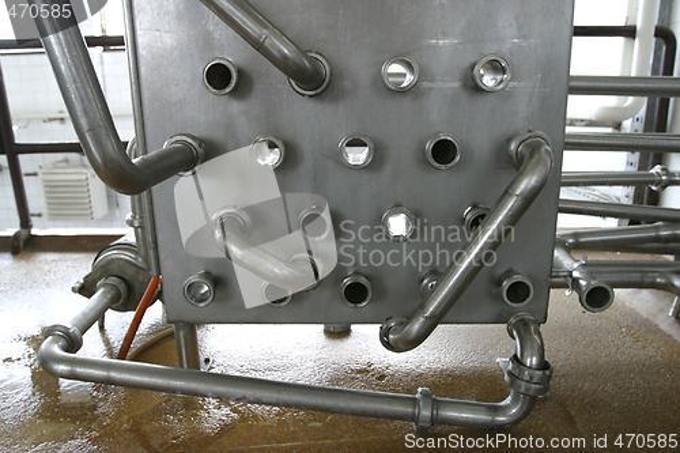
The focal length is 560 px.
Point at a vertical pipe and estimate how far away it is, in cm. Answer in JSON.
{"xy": [187, 346], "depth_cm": 131.6}
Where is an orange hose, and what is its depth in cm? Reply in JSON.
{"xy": [139, 316], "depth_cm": 147.4}
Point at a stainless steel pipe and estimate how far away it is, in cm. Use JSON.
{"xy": [299, 395], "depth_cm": 116.0}
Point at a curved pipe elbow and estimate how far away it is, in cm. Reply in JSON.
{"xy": [480, 244], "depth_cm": 101.0}
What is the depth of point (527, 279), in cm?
117.3
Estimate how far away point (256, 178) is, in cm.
115.4
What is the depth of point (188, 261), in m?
1.213
